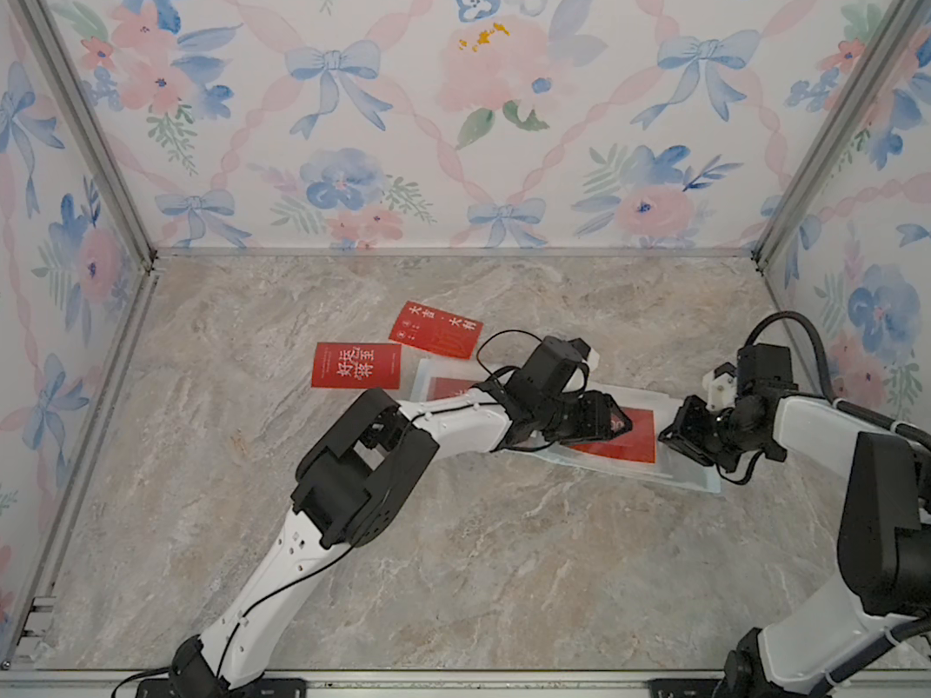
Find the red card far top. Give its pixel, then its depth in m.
(416, 325), 1.115 m
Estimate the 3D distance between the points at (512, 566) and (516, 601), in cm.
4.5
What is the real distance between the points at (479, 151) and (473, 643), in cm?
74.5
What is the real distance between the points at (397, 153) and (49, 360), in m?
0.631
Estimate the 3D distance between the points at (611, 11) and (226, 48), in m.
0.560
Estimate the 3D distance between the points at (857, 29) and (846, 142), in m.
0.177
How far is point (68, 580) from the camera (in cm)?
85.9
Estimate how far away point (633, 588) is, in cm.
85.3
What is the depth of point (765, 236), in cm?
122.6
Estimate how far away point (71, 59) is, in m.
0.962
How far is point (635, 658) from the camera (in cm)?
79.9
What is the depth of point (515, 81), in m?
1.009
